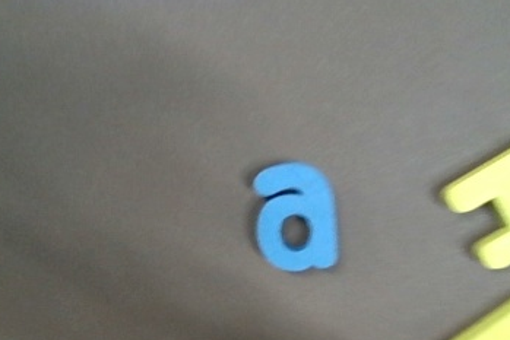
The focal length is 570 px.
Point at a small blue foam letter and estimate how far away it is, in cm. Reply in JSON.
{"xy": [295, 190], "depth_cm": 17.6}
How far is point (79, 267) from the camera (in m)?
0.190
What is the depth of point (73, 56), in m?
0.178
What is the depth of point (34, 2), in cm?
17.6
